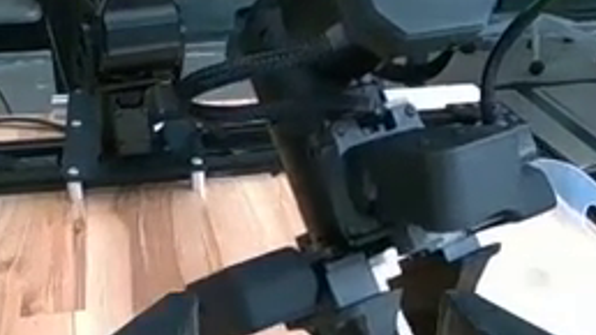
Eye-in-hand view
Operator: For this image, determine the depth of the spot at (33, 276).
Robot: 52.3 centimeters
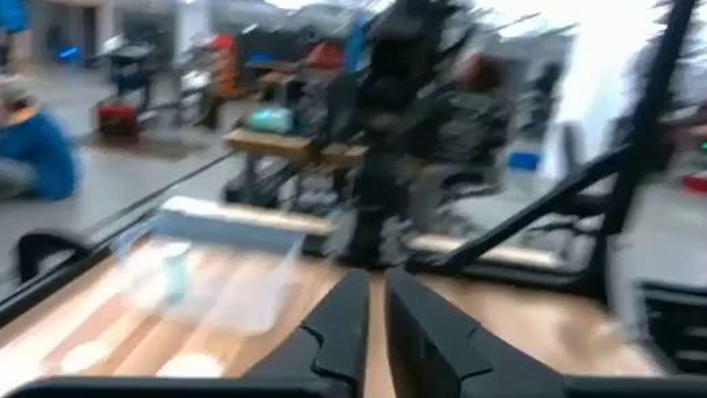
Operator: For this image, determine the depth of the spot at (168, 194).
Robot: 337.2 centimeters
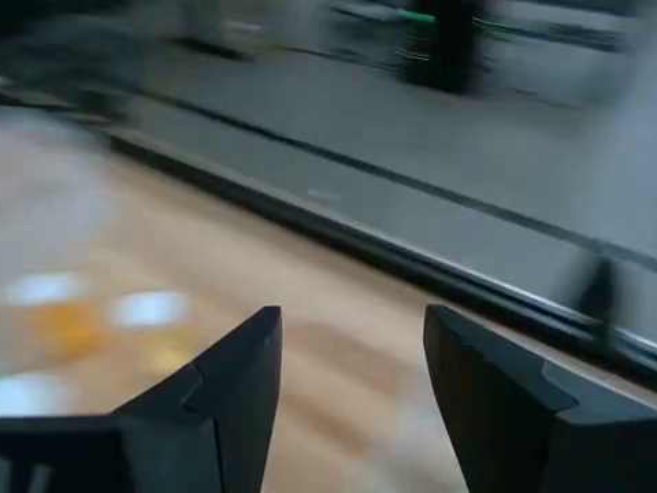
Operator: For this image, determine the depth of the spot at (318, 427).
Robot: 26.8 centimeters
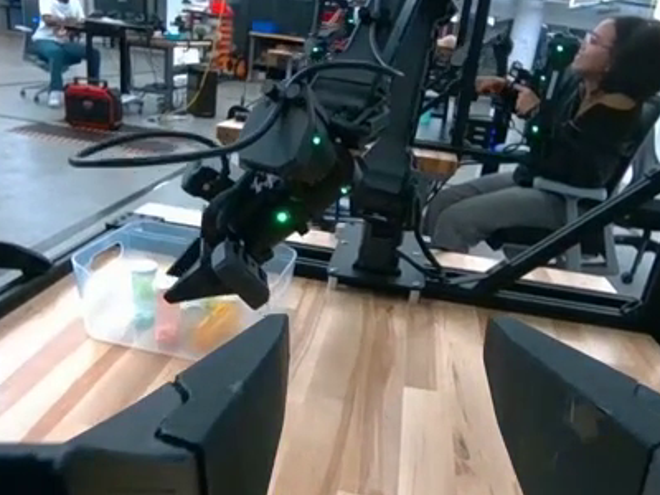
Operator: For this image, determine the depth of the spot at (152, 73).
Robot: 522.0 centimeters
